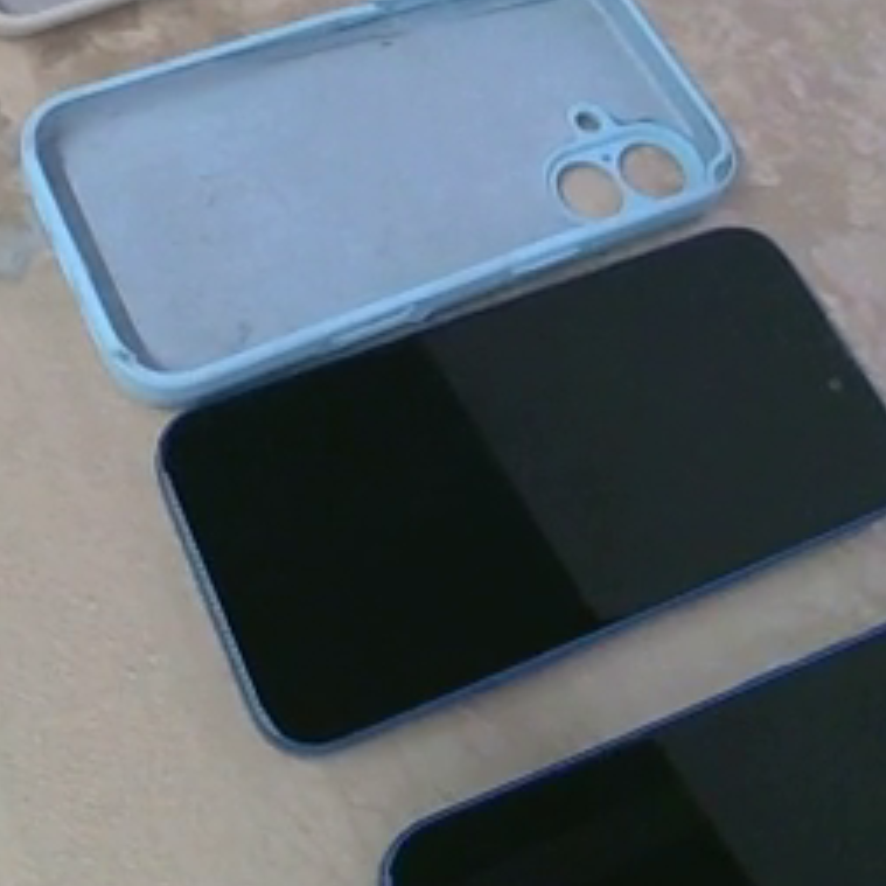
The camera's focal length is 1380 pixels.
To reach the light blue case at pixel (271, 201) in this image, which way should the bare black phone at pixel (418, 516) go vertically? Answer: up
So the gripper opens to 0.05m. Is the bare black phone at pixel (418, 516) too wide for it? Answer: yes
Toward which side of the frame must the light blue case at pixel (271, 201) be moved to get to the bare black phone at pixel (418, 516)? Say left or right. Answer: right
